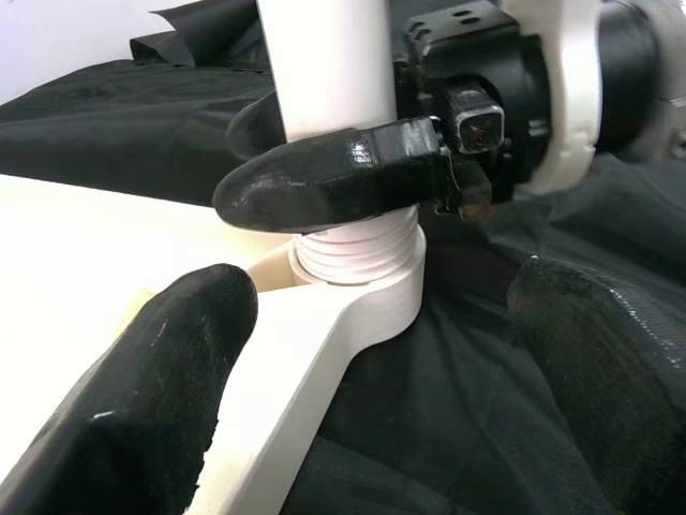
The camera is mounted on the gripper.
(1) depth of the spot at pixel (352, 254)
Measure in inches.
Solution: 6.4 in
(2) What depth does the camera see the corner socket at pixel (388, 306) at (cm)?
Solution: 17.5 cm
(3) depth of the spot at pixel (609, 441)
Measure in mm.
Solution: 67 mm
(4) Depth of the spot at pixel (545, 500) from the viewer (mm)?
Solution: 132 mm
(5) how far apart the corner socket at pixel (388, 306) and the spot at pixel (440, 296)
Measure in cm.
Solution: 3.6 cm
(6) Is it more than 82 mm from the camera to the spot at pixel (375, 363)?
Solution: yes
